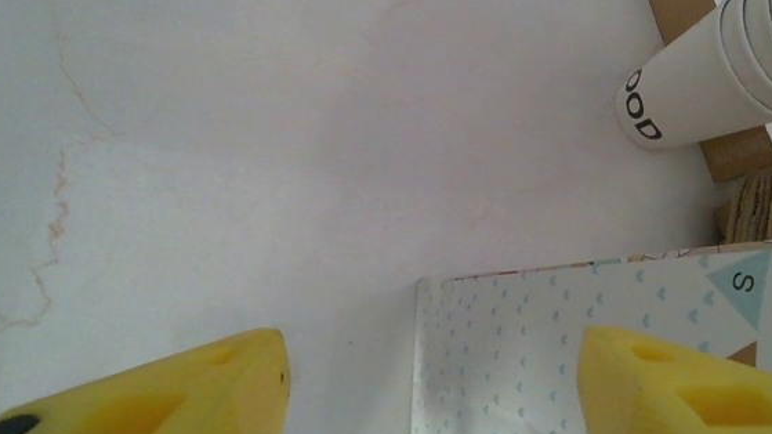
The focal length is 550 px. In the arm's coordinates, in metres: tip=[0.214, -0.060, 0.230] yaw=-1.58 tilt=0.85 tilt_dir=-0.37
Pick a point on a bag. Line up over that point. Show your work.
Bag: at (562, 361)
Spot straight below the gripper: (283, 344)
Gap right in the picture: about 0.072 m
Gap up in the picture: about -0.005 m
Picture right, in the arm's axes = (cos(yaw), sin(yaw)) = (cos(-1.58), sin(-1.58)) = (-0.009, -1.000)
Picture up, in the arm's axes = (-sin(yaw), cos(yaw)) = (1.000, -0.009)
Move = gap right * picture right + gap up * picture up = 0.072 * (-0.009, -1.000) + (-0.005) * (1.000, -0.009) = (-0.006, -0.072) m
Goal = tip + move = (0.214, -0.060) + (-0.006, -0.072) = (0.208, -0.132) m
Length of the move = sqrt((-0.006)^2 + (-0.072)^2) = 0.072 m
Lined up already (within 0.02 m)? 0.072 >= 0.02, so no
